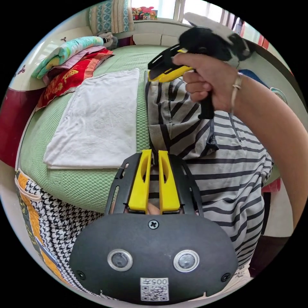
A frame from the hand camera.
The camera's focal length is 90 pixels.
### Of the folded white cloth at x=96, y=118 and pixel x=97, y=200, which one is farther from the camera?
The folded white cloth at x=96, y=118 is deeper.

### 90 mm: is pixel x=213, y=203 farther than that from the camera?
yes

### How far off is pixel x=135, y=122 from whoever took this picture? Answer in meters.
Roughly 0.205 m.

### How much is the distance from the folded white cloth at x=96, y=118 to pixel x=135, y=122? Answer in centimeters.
Around 11.4 cm, point to point.

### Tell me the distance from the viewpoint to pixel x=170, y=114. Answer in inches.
Somewhere near 7.7 in.

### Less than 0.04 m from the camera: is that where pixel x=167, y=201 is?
no

